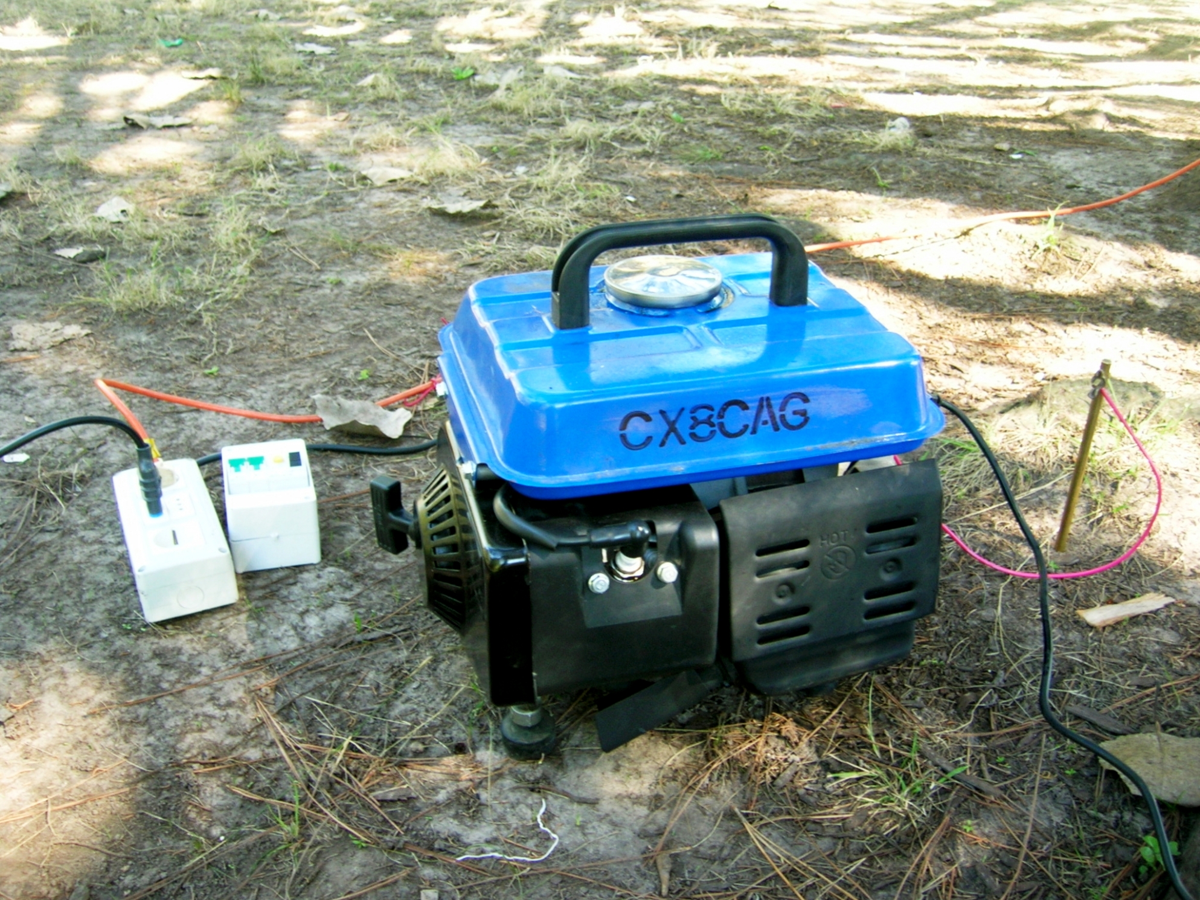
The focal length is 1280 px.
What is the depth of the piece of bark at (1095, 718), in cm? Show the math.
Endpoints: (1070, 704), (1128, 734)
Physical size ≈ 5.1 cm
Size in the image = √((1128 - 1070)² + (734 - 704)²) = 65 px
Depth = focal length · physical size / size in the image = 1280 · 5.1 / 65 = 100.4 cm
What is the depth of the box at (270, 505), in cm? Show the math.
Endpoints: (262, 442), (276, 568)
Physical size ≈ 11.9 cm
Size in the image = √((276 - 262)² + (568 - 442)²) = 127 px
Depth = focal length · physical size / size in the image = 1280 · 11.9 / 127 = 119.9 cm
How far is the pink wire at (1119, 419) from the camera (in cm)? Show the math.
Endpoints: (973, 559), (1134, 430)
Physical size ≈ 18.6 cm
Size in the image = √((1134 - 973)² + (559 - 430)²) = 206 px
Depth = focal length · physical size / size in the image = 1280 · 18.6 / 206 = 115.6 cm
